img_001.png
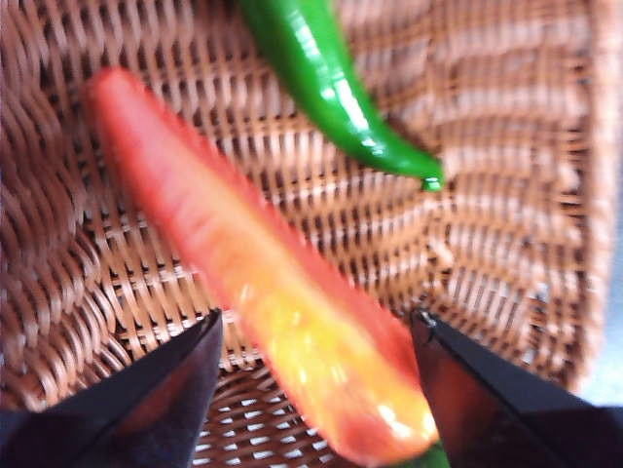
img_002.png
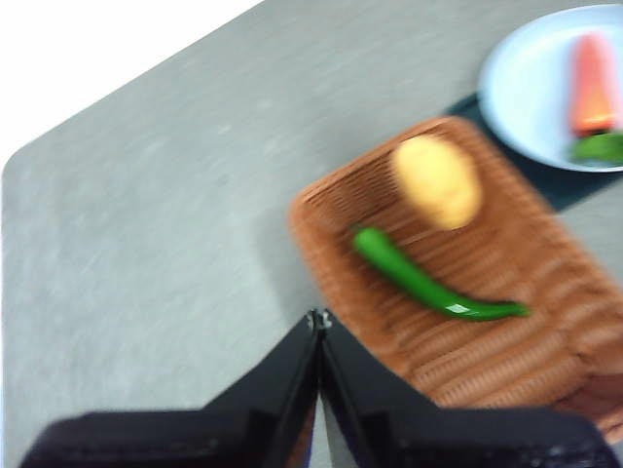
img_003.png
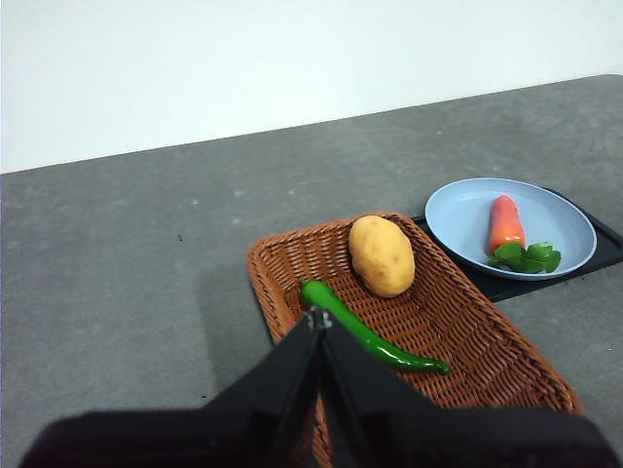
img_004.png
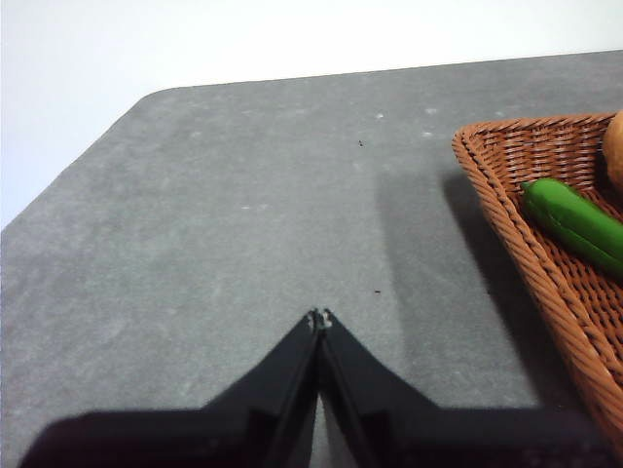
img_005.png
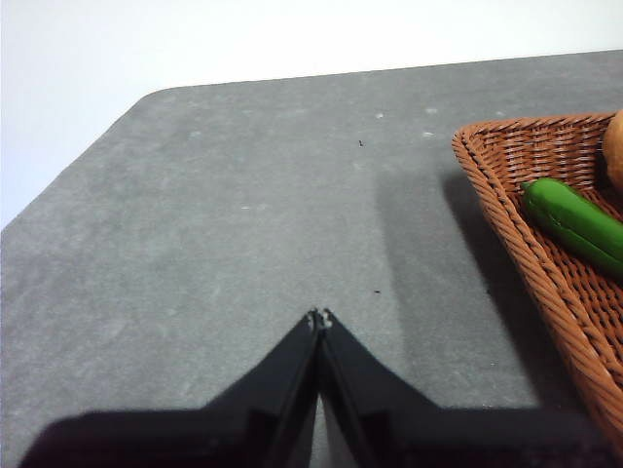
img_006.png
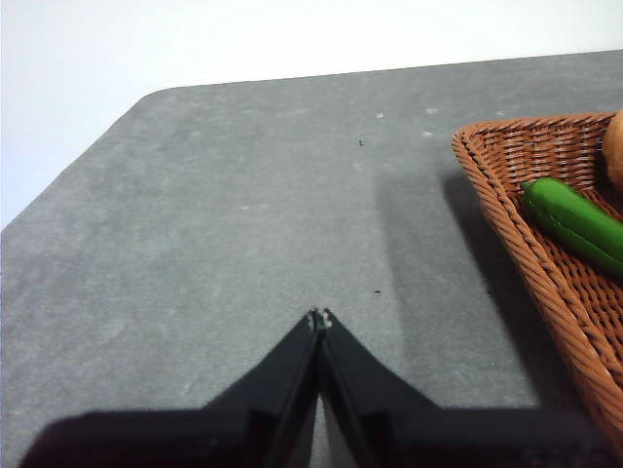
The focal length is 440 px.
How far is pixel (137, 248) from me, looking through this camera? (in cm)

37 centimetres

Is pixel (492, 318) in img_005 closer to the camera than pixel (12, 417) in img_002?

yes

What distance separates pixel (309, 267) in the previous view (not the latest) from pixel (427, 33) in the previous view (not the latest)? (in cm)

53 centimetres

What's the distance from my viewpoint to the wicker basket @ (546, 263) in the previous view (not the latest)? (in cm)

22 centimetres

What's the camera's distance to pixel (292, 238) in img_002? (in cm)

50 centimetres

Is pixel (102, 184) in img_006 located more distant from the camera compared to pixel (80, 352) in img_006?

yes

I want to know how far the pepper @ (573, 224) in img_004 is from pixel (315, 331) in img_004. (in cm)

25 centimetres

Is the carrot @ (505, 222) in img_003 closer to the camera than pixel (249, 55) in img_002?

yes

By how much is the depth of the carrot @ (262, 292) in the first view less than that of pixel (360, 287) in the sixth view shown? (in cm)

19 centimetres

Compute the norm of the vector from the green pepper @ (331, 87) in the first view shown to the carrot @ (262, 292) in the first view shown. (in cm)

7 centimetres

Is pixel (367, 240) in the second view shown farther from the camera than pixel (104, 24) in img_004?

no

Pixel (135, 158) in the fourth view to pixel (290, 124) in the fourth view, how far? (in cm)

19 centimetres

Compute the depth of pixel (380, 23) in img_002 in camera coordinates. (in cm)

61 centimetres

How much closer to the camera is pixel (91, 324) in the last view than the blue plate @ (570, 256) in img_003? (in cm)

22 centimetres

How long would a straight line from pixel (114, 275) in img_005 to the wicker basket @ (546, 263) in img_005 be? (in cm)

30 centimetres

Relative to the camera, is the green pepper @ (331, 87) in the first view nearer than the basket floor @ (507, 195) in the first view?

yes

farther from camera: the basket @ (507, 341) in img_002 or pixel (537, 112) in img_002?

pixel (537, 112) in img_002

